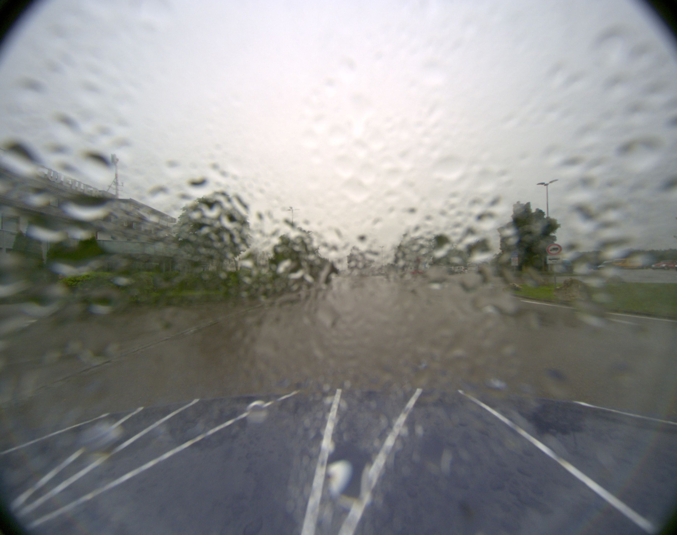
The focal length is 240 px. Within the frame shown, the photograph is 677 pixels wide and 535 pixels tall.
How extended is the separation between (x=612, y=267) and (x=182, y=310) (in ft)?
244

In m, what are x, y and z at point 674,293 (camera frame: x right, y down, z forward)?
(14.32, 1.01, 10.16)

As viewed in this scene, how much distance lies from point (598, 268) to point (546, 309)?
7975 centimetres

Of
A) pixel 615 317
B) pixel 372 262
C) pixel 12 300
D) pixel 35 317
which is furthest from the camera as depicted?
pixel 372 262

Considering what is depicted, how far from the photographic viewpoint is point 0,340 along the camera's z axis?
19.6 feet

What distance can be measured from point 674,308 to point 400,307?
9.24 m

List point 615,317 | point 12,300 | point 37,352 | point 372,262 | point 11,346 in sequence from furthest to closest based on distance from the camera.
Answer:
1. point 372,262
2. point 12,300
3. point 615,317
4. point 11,346
5. point 37,352

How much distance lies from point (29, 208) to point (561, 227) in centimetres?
4656

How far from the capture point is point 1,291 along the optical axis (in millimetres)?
13001

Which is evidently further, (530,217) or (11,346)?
(530,217)

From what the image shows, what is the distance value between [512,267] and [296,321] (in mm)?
31335

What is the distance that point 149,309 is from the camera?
990 cm

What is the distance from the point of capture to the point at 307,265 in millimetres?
22327

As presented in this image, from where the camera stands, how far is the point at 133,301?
9.51m

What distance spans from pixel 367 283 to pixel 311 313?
16305 mm

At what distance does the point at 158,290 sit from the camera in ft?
47.5

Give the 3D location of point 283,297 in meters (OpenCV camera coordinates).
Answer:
(-3.50, 1.69, 14.73)

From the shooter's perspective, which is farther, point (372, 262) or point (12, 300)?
point (372, 262)

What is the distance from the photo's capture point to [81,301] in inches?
343

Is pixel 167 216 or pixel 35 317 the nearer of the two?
pixel 35 317

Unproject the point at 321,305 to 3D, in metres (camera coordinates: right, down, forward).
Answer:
(-0.83, 1.62, 10.97)

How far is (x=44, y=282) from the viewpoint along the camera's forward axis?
40.1 ft

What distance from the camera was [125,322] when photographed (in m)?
7.80
